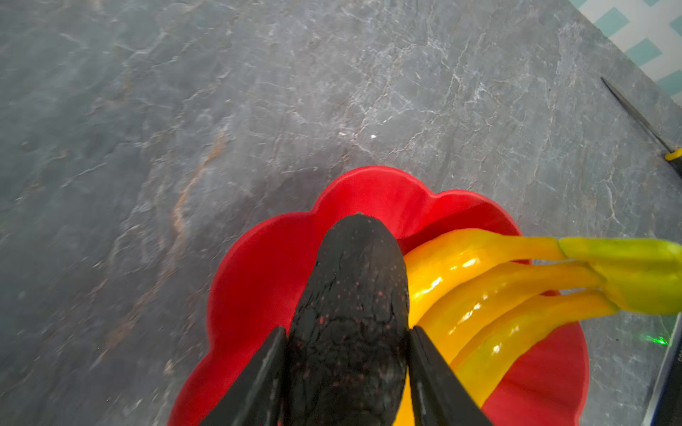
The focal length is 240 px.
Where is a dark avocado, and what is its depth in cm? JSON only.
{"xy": [346, 351], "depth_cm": 6.8}
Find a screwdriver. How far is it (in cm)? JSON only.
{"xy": [626, 104], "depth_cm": 29.7}
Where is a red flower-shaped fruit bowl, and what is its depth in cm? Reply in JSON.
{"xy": [266, 267], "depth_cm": 15.3}
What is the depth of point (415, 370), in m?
0.081
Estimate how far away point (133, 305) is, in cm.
16.7
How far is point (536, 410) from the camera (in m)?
0.165
